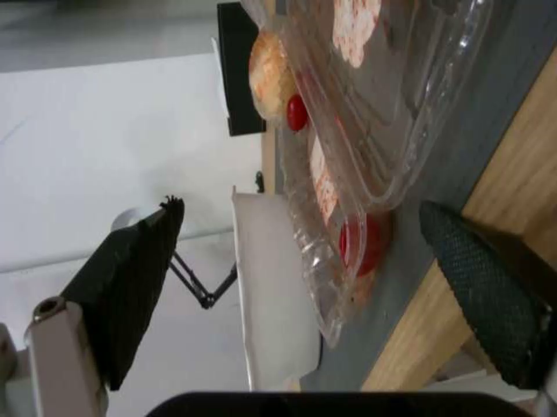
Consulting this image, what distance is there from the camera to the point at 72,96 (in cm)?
70.8

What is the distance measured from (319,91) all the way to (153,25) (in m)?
0.771

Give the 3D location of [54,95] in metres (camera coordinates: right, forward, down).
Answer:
(-0.561, 0.699, -0.212)

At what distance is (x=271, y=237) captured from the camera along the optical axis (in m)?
0.338

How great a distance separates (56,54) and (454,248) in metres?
0.903

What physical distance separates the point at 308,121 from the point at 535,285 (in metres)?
0.241

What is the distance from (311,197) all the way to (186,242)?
0.853 m

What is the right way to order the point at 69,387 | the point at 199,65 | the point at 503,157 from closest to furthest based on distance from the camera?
the point at 69,387, the point at 503,157, the point at 199,65

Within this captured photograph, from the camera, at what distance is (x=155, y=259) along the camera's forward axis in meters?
0.103

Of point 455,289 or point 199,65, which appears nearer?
point 455,289

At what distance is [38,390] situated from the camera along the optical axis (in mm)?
60

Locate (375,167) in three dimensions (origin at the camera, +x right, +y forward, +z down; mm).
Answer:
(52, 154, -17)

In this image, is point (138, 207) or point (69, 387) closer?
point (69, 387)

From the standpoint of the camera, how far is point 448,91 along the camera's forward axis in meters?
0.105

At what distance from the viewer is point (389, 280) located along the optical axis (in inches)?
6.78

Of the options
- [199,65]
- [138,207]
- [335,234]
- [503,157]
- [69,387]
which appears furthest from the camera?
[138,207]

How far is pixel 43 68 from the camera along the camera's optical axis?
2.181 ft

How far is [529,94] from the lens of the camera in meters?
0.082

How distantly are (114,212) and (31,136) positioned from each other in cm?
27.1

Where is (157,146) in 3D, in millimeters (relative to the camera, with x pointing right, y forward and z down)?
(-360, 831, -138)

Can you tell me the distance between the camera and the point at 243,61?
0.641 m

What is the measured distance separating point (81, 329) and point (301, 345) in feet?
0.917

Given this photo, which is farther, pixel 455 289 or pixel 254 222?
pixel 254 222
